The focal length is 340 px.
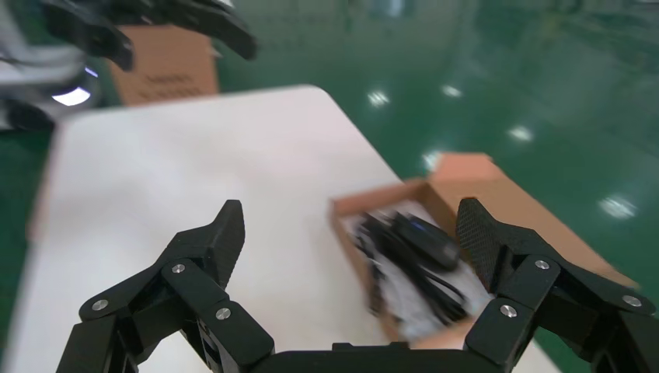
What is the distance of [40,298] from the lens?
0.412 meters

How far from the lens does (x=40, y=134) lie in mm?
2003

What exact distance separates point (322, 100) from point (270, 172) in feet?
1.041

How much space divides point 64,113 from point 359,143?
2022 mm

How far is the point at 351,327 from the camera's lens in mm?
437

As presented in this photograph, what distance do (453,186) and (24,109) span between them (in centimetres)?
231.8

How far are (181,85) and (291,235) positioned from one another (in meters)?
1.255

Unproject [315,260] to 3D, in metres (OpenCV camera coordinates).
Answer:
(-0.025, 0.105, 0.508)

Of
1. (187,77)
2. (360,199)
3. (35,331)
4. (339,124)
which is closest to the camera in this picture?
(35,331)

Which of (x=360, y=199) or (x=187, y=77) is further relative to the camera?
(x=187, y=77)

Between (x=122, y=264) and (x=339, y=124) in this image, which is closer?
(x=122, y=264)

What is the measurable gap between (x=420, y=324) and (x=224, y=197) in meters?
0.366

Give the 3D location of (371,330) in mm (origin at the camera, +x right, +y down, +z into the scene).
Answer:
(51, 182, 437)

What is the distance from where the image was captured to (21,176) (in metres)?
1.735

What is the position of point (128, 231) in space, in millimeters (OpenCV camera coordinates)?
(-302, 62, 501)

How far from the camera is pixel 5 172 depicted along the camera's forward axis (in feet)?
5.710

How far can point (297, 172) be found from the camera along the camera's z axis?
0.652 m

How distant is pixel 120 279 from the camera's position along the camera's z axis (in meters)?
0.445

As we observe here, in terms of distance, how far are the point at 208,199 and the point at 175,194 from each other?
5.6 centimetres

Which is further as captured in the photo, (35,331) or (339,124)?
(339,124)

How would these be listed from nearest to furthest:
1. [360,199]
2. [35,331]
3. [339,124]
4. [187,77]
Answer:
[35,331]
[360,199]
[339,124]
[187,77]

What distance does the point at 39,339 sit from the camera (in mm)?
378

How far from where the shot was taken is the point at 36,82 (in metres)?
1.793
